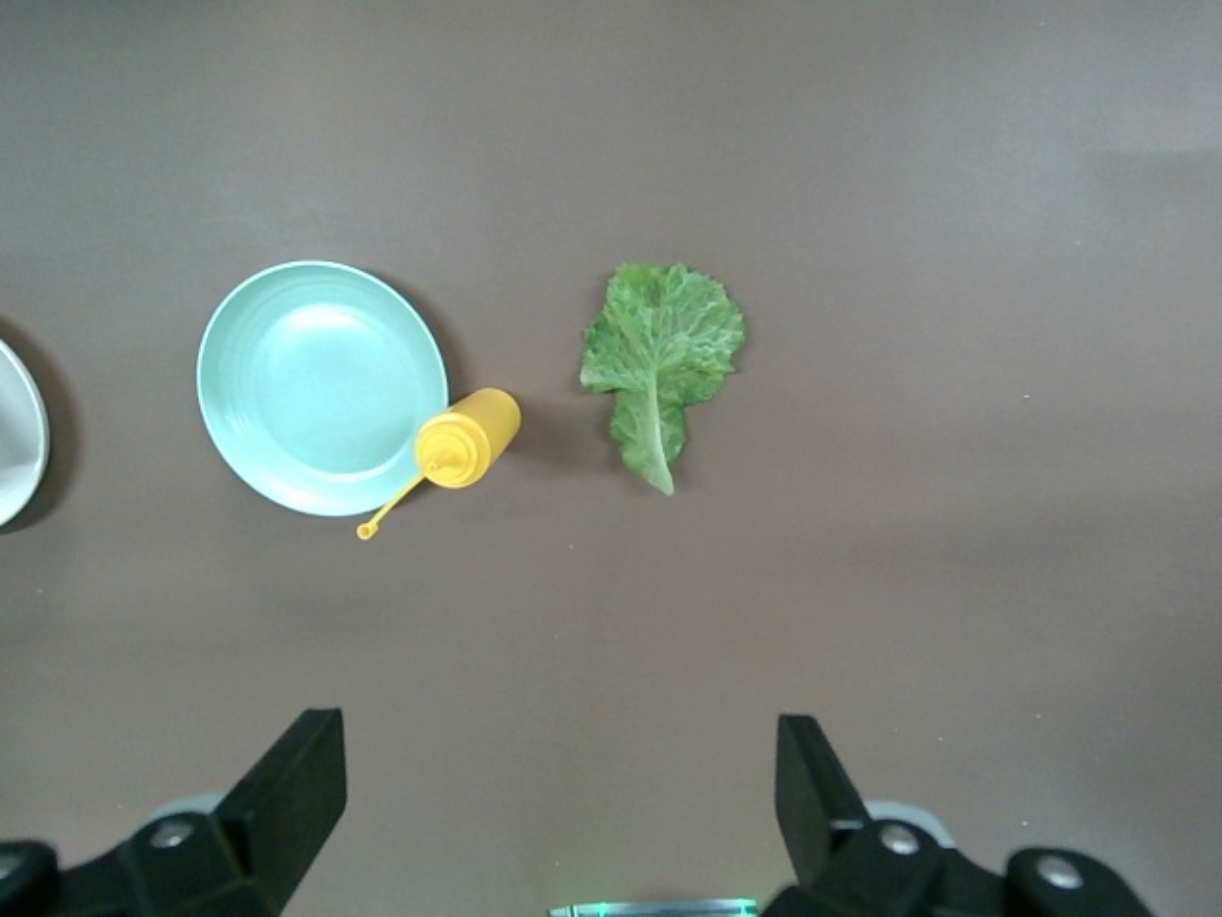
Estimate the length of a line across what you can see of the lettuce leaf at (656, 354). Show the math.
Actual span ≈ 14.1 cm
Opposite edges: (614, 438), (698, 273)
Apparent span = √((698 − 614)² + (438 − 273)²) = 185 px
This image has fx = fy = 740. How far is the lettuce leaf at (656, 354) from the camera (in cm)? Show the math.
Distance from the camera = focal length × actual span / apparent span = 740 × 14.1 / 185 = 56.4 cm
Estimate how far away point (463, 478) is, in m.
0.455
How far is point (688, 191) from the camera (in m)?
0.552
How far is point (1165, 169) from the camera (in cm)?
53.4
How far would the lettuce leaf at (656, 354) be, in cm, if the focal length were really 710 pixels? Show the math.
Distance from the camera = focal length × actual span / apparent span = 710 × 14.1 / 185 = 54.1 cm
